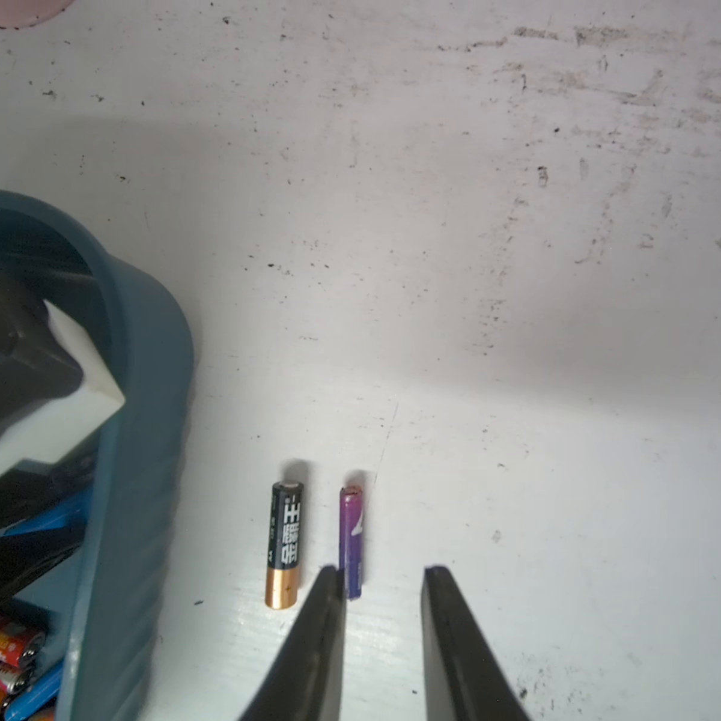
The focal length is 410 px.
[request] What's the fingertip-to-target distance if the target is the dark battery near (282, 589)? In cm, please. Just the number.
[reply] 9.6
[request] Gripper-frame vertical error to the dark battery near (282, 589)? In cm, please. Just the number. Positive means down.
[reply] 7.1
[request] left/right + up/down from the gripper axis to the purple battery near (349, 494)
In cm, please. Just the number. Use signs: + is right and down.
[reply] -1.1, 3.9
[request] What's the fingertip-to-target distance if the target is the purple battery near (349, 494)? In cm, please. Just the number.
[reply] 8.1
